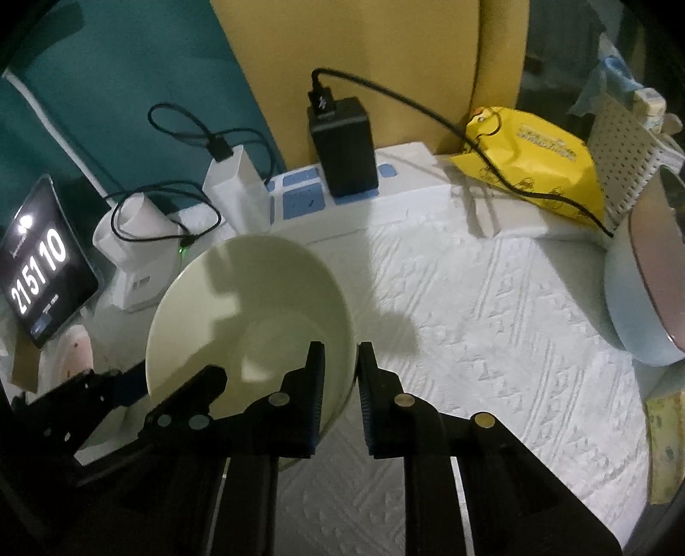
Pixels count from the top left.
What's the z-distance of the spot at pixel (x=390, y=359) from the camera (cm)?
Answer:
About 15.6 cm from the camera.
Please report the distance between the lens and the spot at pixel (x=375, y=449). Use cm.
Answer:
Estimated at 6.4 cm.
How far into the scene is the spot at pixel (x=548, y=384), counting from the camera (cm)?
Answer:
Close to 12.0 cm.
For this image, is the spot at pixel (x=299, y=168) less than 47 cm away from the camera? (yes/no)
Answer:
yes
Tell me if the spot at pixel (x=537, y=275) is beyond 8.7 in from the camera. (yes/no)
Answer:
no
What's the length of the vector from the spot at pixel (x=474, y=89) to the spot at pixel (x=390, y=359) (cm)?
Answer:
They're about 22.7 cm apart.
